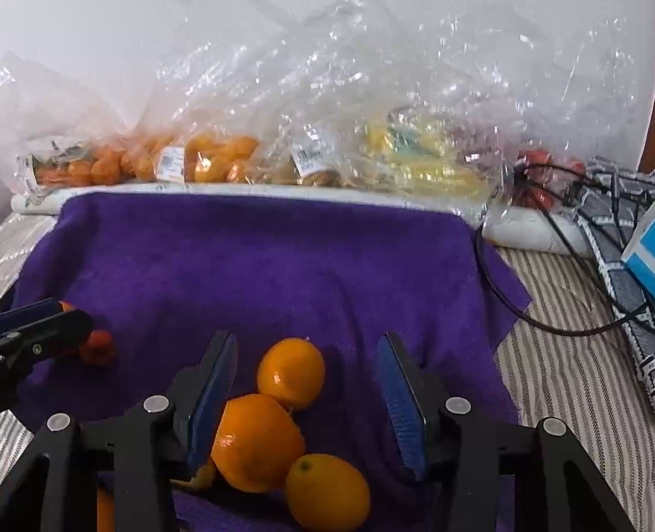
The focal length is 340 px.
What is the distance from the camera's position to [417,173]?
0.241m

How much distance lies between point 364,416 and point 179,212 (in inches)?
8.32

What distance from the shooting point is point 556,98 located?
0.251 meters

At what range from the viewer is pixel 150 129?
1.129 feet

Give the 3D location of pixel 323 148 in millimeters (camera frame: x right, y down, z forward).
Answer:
(-3, -98, 272)

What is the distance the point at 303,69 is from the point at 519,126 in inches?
8.06

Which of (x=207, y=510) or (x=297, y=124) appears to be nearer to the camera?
(x=207, y=510)

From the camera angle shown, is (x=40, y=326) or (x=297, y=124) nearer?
(x=40, y=326)

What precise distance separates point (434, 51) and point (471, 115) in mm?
71

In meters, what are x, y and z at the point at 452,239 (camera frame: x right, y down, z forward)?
(0.081, -0.017, 0.209)

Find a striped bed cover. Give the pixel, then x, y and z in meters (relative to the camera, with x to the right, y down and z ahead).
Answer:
(577, 402), at (0.150, 0.082, 0.150)

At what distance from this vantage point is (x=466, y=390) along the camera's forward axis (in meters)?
0.136

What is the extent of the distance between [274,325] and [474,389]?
0.119 metres

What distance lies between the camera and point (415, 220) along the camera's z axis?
0.225m

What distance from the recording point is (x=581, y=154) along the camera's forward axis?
258mm

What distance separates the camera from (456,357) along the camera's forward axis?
15.4cm

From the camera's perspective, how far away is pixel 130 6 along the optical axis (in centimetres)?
27.9

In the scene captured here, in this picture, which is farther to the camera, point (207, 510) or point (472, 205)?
point (472, 205)
